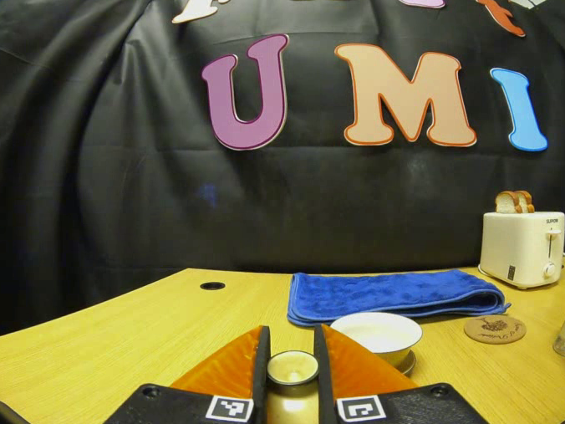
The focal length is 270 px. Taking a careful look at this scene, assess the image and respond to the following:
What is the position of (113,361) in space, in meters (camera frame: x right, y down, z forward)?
(-0.180, 0.177, 0.196)

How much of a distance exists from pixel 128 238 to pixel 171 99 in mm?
460

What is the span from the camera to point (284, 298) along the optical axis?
0.461 m

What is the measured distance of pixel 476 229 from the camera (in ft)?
1.700

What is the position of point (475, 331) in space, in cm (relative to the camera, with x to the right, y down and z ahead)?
(23.5, 16.8, 23.3)

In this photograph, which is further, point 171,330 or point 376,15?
point 376,15

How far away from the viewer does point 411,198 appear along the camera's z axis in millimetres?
564

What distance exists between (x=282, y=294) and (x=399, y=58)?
27.77 inches

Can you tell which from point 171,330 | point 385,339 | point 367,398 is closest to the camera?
point 367,398

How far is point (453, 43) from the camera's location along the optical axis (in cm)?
50.6

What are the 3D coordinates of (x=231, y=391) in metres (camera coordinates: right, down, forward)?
(-0.020, 0.074, 0.076)

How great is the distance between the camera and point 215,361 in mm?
100

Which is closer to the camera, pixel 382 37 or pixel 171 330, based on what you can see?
pixel 171 330

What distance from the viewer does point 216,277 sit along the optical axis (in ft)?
1.985

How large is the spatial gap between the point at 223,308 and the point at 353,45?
735 millimetres

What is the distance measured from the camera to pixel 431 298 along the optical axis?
302 mm

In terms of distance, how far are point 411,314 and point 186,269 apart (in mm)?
568

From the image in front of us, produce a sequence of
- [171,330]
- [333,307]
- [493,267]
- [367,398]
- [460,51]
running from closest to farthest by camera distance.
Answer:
[367,398], [171,330], [333,307], [493,267], [460,51]

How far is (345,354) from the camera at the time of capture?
0.108 m

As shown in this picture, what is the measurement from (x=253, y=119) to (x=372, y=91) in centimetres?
29.5

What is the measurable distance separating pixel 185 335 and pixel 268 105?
530 mm

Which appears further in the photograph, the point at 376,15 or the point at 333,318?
the point at 376,15

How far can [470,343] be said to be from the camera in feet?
0.702
